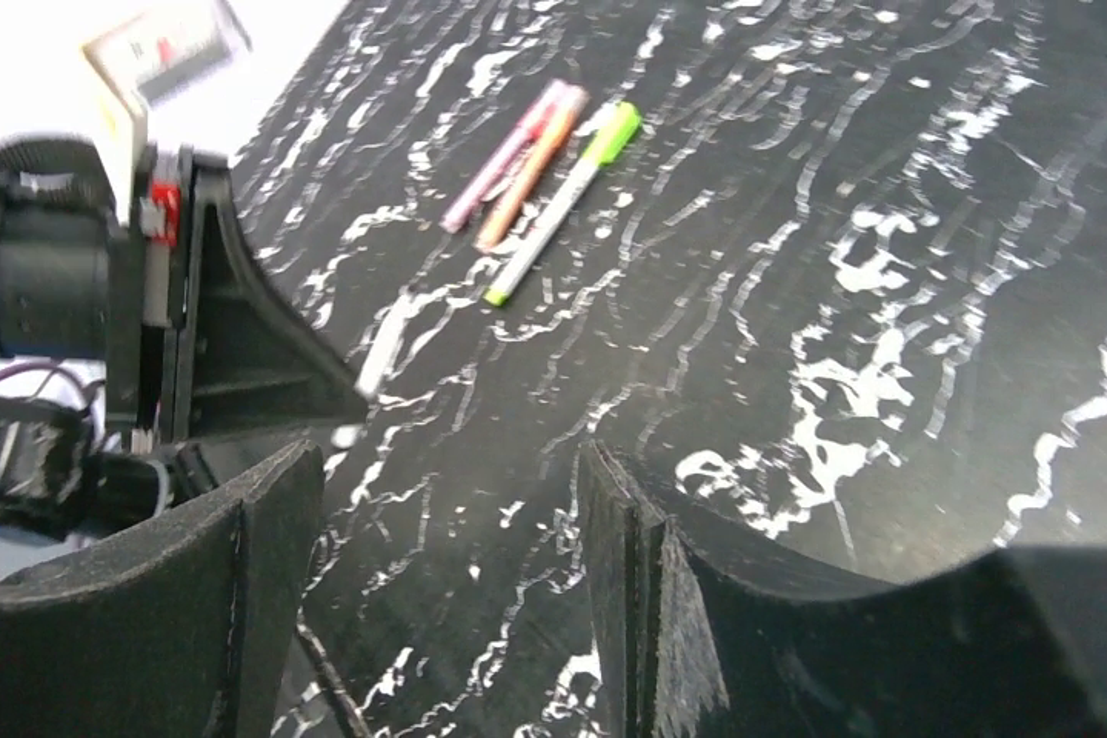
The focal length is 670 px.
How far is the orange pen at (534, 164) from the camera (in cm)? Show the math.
True span ≈ 12.0 cm
Edges: (482, 249), (582, 88)
Span in the image = √((582 - 482)² + (249 - 88)²) = 190 px
Depth = focal length × true span / span in the image = 670 × 12.0 / 190 = 42.3 cm
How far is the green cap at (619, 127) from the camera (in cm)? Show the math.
True span ≈ 3.7 cm
Edges: (595, 160), (634, 108)
Span in the image = √((634 - 595)² + (160 - 108)²) = 65 px
Depth = focal length × true span / span in the image = 670 × 3.7 / 65 = 38.1 cm
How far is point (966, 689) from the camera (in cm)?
3.6
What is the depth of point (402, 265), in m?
0.457
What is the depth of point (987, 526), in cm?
23.2
